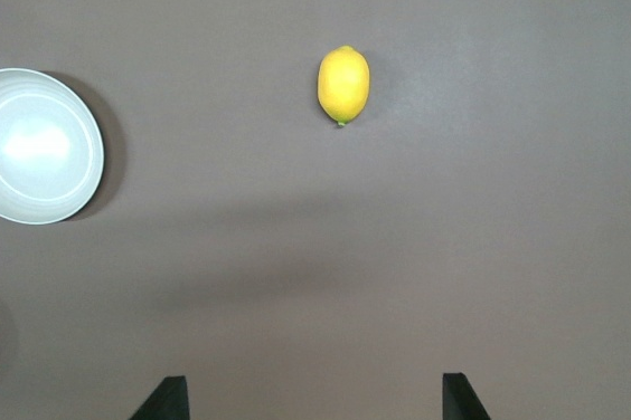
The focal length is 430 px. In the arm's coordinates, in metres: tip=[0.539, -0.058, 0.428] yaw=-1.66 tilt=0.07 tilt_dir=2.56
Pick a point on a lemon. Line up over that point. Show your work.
Lemon: at (344, 78)
Spot straight below the gripper: (343, 211)
Offset right in the image ~ 0.004 m
Offset up in the image ~ 0.165 m
Image right, in the arm's axes = (cos(yaw), sin(yaw)) = (cos(-1.66), sin(-1.66)) = (-0.089, -0.996)
Image up, in the arm's axes = (-sin(yaw), cos(yaw)) = (0.996, -0.089)
Move = offset right * image right + offset up * image up = 0.004 * (-0.089, -0.996) + 0.165 * (0.996, -0.089) = (0.164, -0.019) m
New position = tip + move = (0.539, -0.058) + (0.164, -0.019) = (0.703, -0.077) m
Length of the move = sqrt(0.164**2 + (-0.019)**2) = 0.165 m
Lined up before the move (within 0.02 m)? 0.165 >= 0.02, so no
